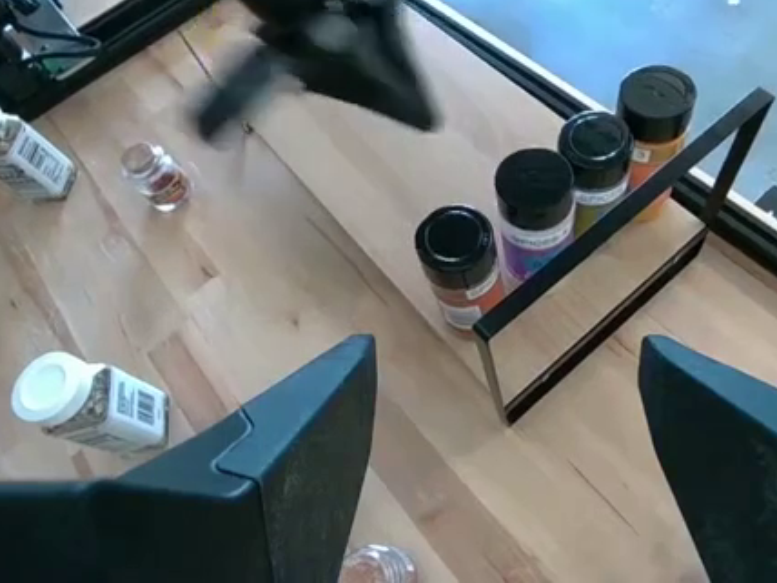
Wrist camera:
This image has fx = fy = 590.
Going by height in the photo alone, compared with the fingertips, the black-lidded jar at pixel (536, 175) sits higher.
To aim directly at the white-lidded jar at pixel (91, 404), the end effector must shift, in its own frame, down.
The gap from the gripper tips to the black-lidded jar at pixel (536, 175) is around 23.5 cm.
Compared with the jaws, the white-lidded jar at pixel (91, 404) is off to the left.
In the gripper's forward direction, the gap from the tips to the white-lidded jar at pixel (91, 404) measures 22.7 cm.
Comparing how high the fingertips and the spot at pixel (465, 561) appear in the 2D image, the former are higher.
